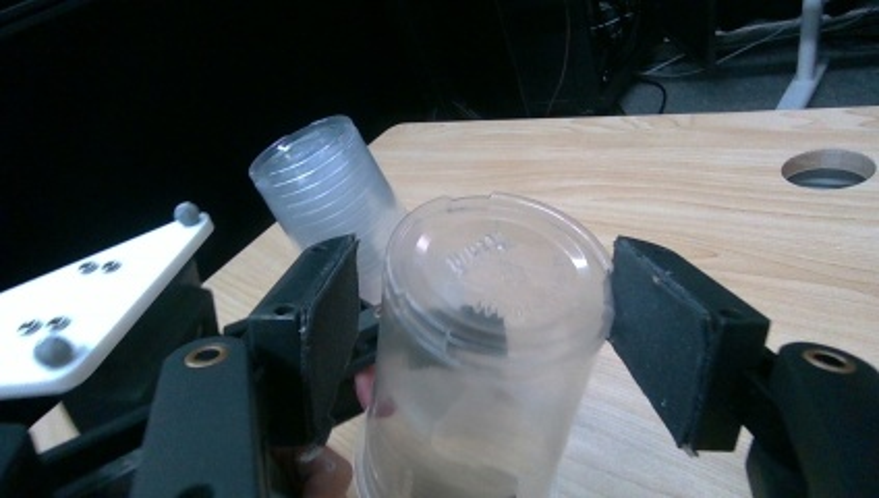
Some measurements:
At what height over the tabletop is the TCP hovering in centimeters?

16.7

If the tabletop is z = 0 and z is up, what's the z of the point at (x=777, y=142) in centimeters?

0.0

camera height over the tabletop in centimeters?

23.8

